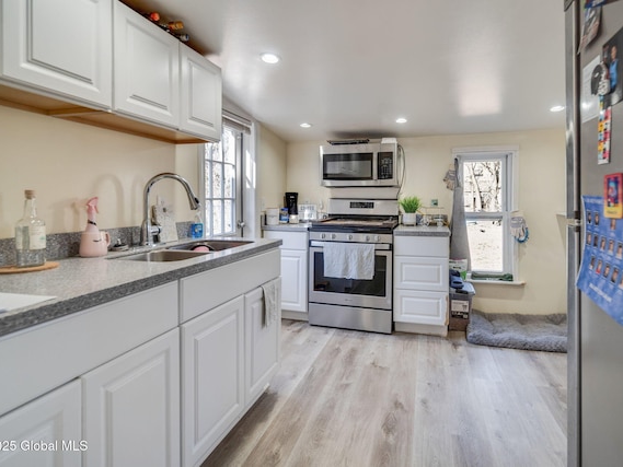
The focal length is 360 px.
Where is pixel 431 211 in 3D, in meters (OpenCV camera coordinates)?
(1.28, -0.23, 3.71)

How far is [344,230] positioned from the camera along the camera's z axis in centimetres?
329

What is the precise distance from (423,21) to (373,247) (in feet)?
6.25

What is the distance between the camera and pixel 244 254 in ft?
5.92

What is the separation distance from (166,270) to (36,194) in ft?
2.24

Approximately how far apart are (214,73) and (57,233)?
3.98 feet

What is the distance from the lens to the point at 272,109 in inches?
121

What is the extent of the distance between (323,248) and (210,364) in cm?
193

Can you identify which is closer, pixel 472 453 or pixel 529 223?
pixel 472 453

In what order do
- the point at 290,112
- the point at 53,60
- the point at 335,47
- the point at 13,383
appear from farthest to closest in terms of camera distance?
the point at 290,112 → the point at 335,47 → the point at 53,60 → the point at 13,383

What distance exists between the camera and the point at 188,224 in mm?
2430

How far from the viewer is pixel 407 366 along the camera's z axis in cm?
257

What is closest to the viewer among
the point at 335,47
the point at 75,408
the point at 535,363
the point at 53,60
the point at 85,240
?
the point at 75,408

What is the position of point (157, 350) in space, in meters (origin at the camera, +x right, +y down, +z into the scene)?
(-0.53, 0.40, 1.25)

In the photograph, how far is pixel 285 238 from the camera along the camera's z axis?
11.5 feet

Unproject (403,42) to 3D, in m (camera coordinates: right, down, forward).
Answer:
(0.49, -1.01, 1.86)

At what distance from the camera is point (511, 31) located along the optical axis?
1706mm

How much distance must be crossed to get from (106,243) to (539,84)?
2782mm

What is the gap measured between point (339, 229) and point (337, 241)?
0.11 metres

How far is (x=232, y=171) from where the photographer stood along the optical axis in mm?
3217

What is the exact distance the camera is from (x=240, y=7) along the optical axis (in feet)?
5.39

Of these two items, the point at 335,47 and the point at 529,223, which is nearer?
the point at 335,47

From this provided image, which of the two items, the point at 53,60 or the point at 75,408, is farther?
the point at 53,60
